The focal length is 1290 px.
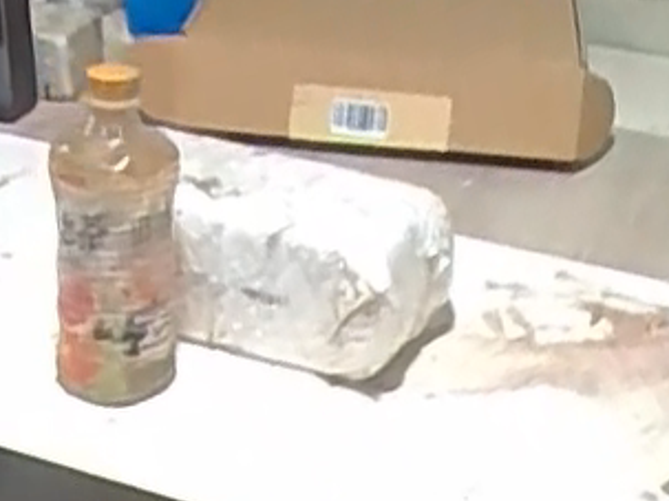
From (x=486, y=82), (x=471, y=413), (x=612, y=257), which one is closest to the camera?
(x=471, y=413)

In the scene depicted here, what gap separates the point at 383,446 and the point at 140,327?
0.164m

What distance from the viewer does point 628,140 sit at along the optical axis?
3.954 feet

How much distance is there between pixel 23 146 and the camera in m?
1.197

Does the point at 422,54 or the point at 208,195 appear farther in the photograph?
the point at 422,54

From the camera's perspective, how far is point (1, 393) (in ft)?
2.893

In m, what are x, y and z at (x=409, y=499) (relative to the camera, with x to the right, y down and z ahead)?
(0.043, 0.143, 0.733)

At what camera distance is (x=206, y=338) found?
86.3cm

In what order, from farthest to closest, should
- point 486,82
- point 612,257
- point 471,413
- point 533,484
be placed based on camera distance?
point 486,82
point 612,257
point 471,413
point 533,484

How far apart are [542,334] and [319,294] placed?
0.181m

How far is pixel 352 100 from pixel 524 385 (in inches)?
15.36

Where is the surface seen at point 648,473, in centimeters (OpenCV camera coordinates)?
(18.6, 13.3, 75.7)

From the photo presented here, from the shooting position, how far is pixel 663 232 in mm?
1059

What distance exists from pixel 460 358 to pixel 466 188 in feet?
0.929

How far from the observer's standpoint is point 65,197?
0.760 meters

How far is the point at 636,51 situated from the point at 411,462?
0.790m

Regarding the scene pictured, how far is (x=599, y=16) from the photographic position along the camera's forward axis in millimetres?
1377

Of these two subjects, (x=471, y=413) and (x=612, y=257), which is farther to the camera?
(x=612, y=257)

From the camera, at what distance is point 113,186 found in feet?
2.421

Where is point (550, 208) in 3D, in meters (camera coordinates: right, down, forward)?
(0.180, -0.034, 1.072)

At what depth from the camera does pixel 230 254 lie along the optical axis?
818mm

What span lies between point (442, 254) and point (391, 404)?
10.5 centimetres
